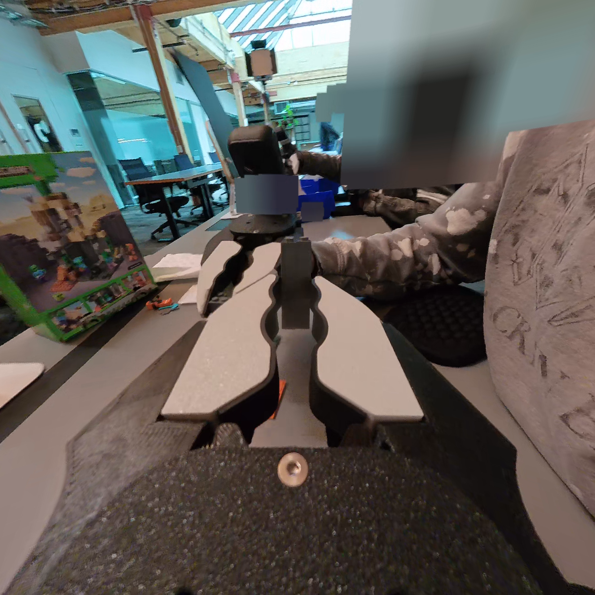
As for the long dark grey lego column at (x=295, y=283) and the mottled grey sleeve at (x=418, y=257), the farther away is the mottled grey sleeve.
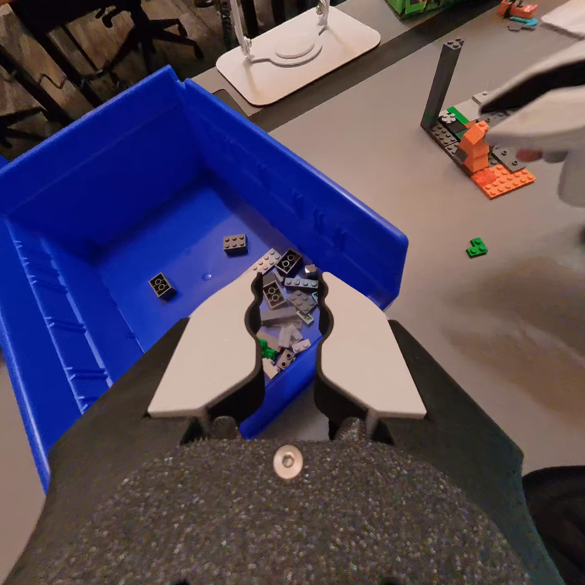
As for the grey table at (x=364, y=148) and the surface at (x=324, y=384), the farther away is the grey table at (x=364, y=148).
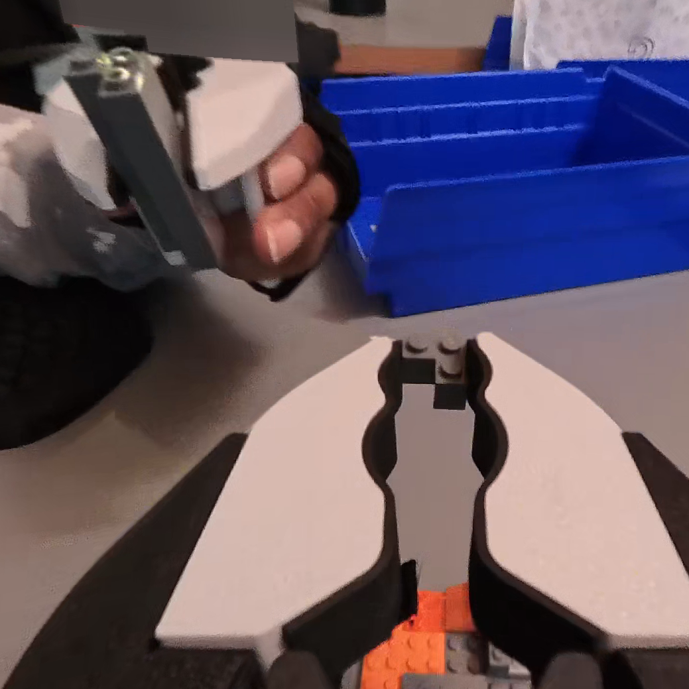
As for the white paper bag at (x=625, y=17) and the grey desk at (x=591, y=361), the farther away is the white paper bag.
